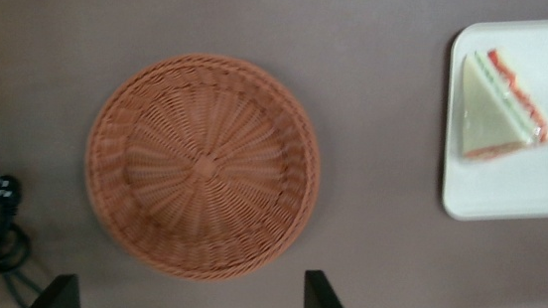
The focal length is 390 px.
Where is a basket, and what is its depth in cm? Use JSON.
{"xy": [204, 159], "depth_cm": 52.1}
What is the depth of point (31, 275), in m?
0.570
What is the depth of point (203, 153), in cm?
51.9
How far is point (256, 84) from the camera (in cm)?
46.2
